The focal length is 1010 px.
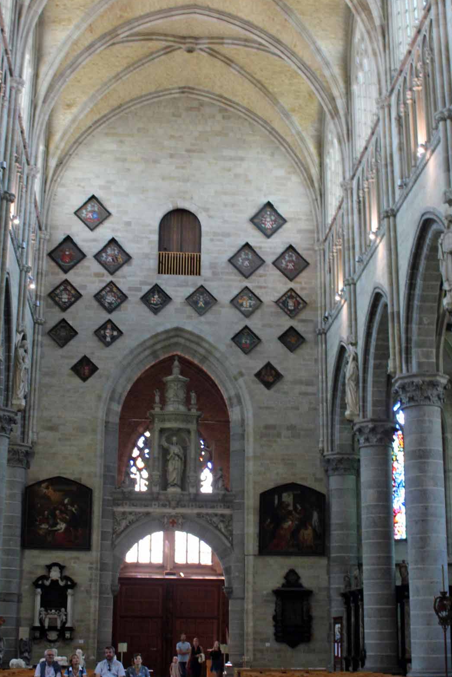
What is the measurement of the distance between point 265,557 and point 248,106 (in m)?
15.8

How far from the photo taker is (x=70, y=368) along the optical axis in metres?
32.8

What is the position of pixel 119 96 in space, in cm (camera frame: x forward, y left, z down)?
(3540, 377, -856)

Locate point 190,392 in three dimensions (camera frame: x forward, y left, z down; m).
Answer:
(37.02, 1.31, 1.98)

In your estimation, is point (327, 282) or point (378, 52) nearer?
point (378, 52)

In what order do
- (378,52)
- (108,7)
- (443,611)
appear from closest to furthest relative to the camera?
1. (443,611)
2. (378,52)
3. (108,7)

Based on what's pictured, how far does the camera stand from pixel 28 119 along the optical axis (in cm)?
2925

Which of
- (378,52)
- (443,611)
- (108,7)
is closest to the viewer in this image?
(443,611)

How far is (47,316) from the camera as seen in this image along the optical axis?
33129 millimetres

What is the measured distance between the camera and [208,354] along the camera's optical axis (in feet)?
111

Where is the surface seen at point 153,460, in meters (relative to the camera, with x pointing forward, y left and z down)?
(33.94, 2.44, 4.14)

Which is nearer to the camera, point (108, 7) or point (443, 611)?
point (443, 611)

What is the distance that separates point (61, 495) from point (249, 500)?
19.8 ft

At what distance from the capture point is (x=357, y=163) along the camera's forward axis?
2884 cm

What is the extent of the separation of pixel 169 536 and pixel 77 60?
17.6 meters

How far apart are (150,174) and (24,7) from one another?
418 inches

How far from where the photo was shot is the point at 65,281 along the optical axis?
1321 inches

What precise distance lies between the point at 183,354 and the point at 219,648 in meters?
9.72

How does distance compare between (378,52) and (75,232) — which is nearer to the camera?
(378,52)

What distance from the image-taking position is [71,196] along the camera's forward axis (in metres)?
34.6

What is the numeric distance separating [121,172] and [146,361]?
270 inches

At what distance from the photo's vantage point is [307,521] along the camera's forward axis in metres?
32.2

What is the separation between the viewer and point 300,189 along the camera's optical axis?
1404 inches
